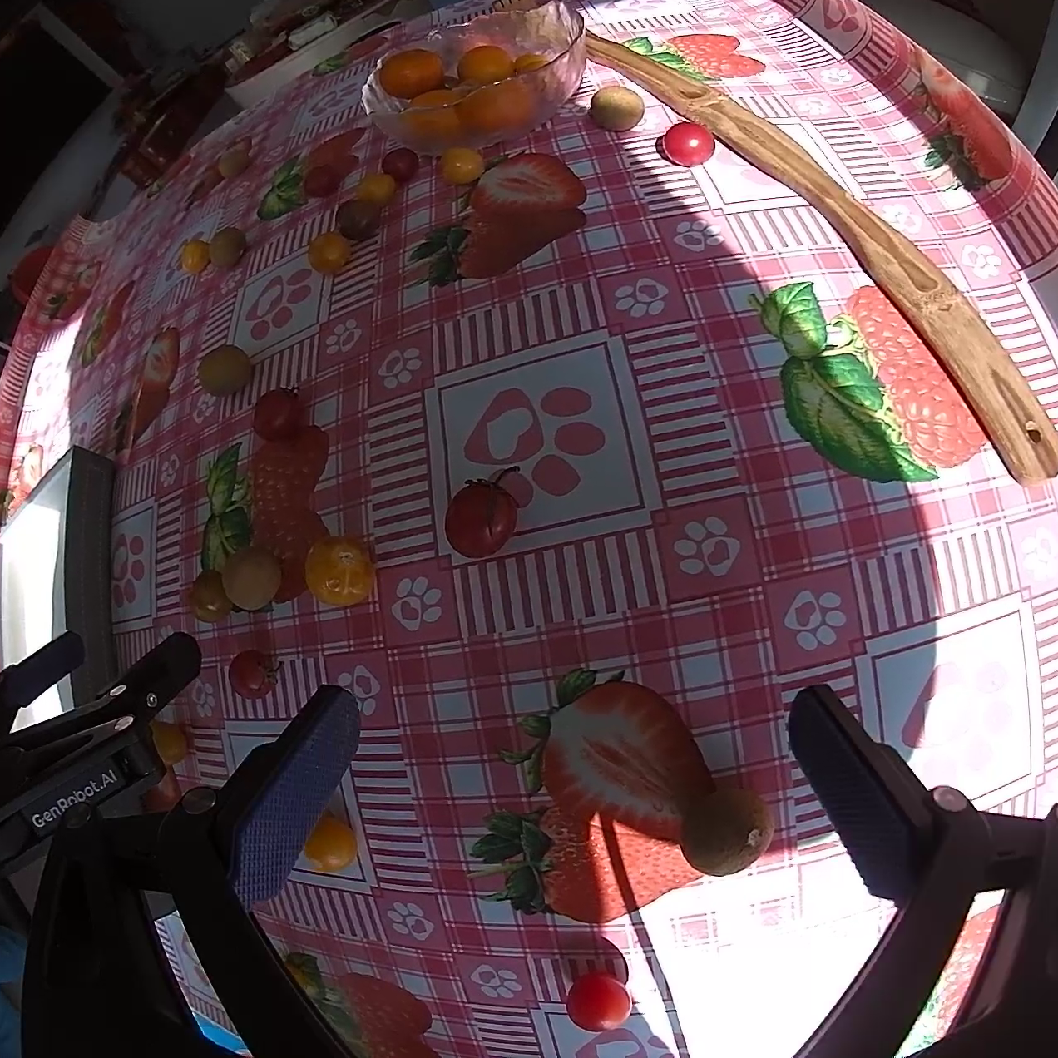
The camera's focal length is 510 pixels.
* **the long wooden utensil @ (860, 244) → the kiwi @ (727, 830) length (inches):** 8.2
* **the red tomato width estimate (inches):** 0.9
